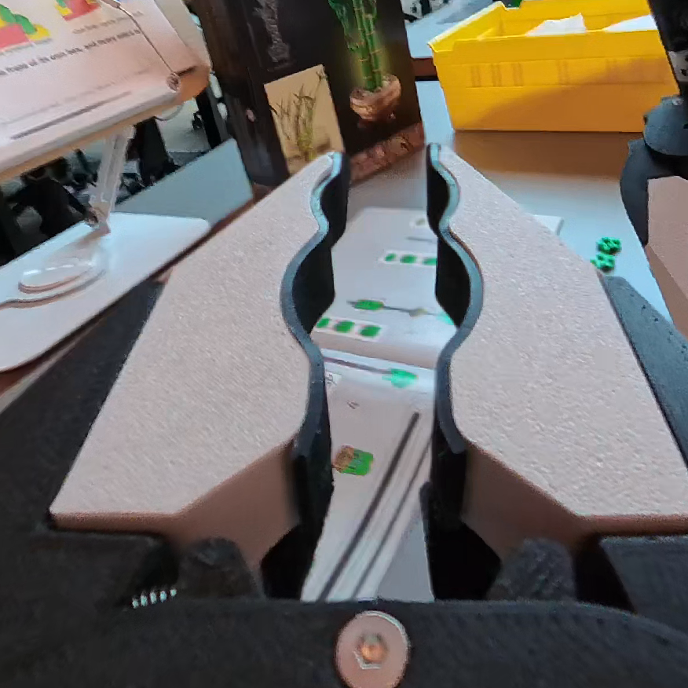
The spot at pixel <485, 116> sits 0.640m from the camera.
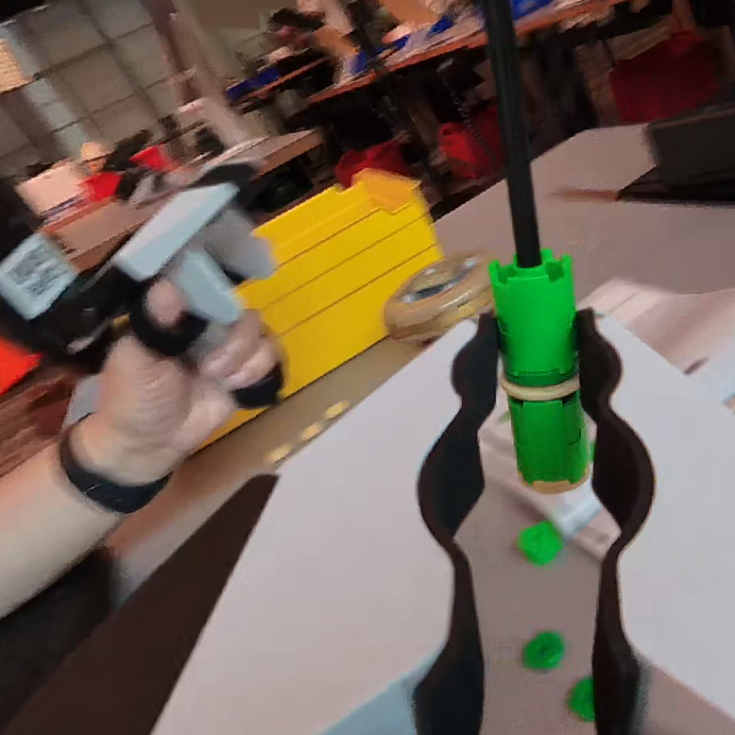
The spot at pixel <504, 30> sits 0.122m from the camera.
